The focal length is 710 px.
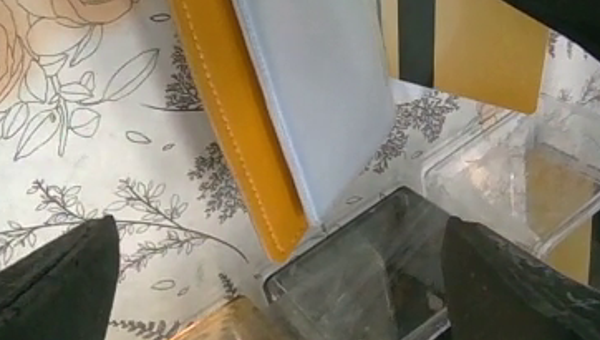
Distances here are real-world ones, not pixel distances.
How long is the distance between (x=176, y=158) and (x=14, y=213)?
0.051m

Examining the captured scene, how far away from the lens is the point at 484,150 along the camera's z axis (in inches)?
12.44

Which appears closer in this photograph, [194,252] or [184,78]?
[184,78]

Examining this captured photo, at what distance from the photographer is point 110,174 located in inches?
8.49

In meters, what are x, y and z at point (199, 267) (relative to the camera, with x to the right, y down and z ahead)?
(-0.036, 0.034, 0.254)

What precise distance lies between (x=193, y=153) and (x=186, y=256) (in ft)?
0.132

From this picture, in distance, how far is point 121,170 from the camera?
0.217 m

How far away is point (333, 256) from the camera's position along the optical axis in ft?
0.896

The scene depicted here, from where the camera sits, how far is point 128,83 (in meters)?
0.205

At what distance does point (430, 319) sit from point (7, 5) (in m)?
0.158

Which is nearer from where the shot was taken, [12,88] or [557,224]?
[12,88]

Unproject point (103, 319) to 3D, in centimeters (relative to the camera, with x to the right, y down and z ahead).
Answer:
(-3.7, 2.8, 13.6)

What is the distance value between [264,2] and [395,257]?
0.395ft

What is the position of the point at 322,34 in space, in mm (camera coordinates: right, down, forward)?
(6, -39, 205)

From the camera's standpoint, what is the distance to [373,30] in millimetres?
229

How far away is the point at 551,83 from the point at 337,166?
0.486 feet

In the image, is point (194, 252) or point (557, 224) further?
point (557, 224)

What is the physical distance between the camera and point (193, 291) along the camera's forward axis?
25.7 cm

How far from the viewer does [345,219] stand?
28.6cm

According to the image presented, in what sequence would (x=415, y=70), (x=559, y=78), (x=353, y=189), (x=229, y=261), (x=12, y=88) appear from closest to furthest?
1. (x=12, y=88)
2. (x=415, y=70)
3. (x=229, y=261)
4. (x=353, y=189)
5. (x=559, y=78)

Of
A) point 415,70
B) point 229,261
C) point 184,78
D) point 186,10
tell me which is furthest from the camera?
point 229,261

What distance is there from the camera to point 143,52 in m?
0.203

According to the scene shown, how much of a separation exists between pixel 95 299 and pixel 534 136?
0.253 meters
